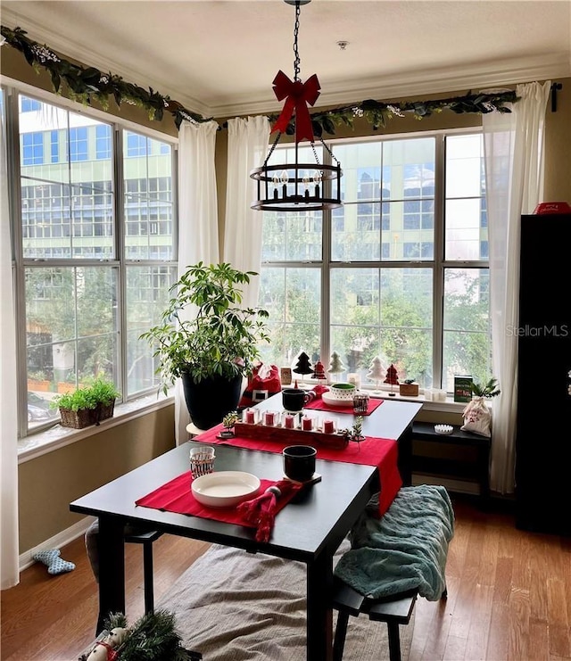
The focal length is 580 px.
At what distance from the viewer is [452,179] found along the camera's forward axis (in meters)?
3.96

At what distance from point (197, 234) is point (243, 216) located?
1.20 ft

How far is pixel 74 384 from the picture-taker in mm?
3471

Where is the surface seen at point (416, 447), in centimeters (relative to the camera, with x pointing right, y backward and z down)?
(91, -404, 81)

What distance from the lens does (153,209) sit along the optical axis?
415cm

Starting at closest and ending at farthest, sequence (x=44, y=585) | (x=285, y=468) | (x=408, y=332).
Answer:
(x=285, y=468)
(x=44, y=585)
(x=408, y=332)

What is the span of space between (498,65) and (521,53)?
0.63 ft

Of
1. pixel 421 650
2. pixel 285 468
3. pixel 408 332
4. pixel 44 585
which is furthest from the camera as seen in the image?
pixel 408 332

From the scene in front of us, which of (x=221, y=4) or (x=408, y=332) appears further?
(x=408, y=332)

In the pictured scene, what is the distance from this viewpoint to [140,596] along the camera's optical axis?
269cm

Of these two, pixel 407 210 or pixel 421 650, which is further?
pixel 407 210

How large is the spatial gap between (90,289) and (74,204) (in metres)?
0.51

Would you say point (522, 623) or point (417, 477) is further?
point (417, 477)

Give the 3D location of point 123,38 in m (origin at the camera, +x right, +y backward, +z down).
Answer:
(-0.88, -3.17, -1.59)

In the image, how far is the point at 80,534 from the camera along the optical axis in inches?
132

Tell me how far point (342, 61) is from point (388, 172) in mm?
879

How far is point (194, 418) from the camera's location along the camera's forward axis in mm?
3848

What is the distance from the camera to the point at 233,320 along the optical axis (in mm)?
3848

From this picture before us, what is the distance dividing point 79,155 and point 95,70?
497 mm

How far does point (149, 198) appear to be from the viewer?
4.10 m

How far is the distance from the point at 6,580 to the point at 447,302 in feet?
10.1

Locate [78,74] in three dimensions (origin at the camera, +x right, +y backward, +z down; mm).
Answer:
(-1110, -3109, -1370)

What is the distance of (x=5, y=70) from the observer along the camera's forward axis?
2.84m
